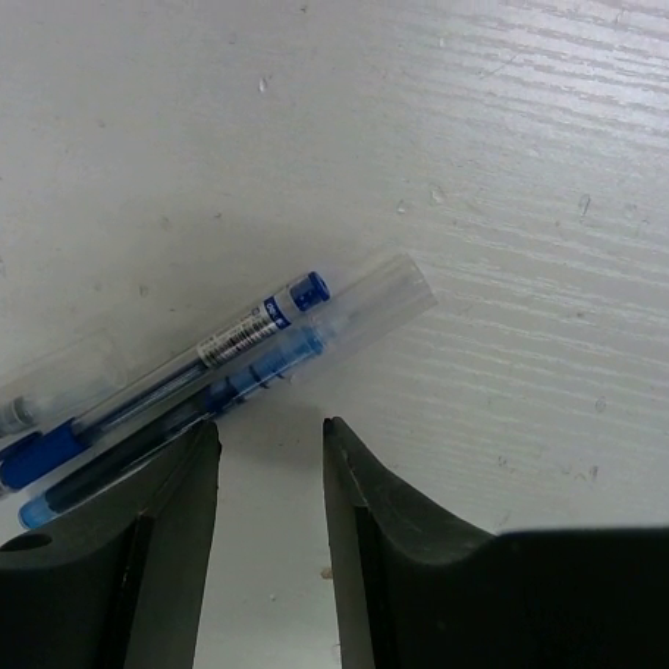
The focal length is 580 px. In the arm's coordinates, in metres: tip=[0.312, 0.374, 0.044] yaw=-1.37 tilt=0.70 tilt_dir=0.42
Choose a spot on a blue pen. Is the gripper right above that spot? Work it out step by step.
Blue pen: at (31, 458)
Where the gripper would land: (278, 418)
Error right in the image ≈ -0.074 m
Error up in the image ≈ -0.013 m
Image right, in the arm's axes = (cos(yaw), sin(yaw)) = (cos(-1.37), sin(-1.37)) = (0.199, -0.980)
Image up, in the arm's axes = (-sin(yaw), cos(yaw)) = (0.980, 0.199)
Move = error right · image right + error up · image up = -0.074 · (0.199, -0.980) + (-0.013) · (0.980, 0.199) = (-0.027, 0.070) m
New position = tip + move = (0.312, 0.374) + (-0.027, 0.070) = (0.285, 0.444) m
Length of the move = √((-0.027)² + 0.070²) = 0.075 m
Lined up (within 0.02 m)? 0.075 ≥ 0.02, so no
